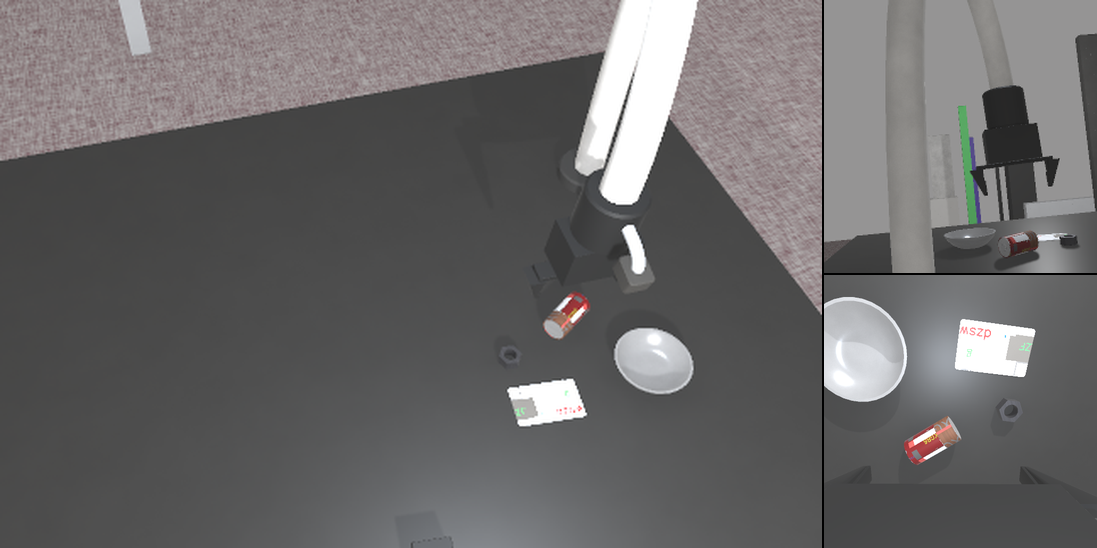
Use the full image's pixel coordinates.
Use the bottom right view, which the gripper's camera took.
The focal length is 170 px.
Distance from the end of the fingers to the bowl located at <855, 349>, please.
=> 16.2 centimeters
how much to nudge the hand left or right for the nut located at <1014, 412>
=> right 8.5 centimeters
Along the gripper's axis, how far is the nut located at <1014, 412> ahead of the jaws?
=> 9.7 centimeters
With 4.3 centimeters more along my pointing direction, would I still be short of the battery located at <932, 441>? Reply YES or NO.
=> YES
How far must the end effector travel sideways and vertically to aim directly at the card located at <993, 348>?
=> right 5.5 centimeters / up 9.8 centimeters
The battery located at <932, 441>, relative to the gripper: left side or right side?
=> left
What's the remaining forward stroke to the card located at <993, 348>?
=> 9.6 centimeters
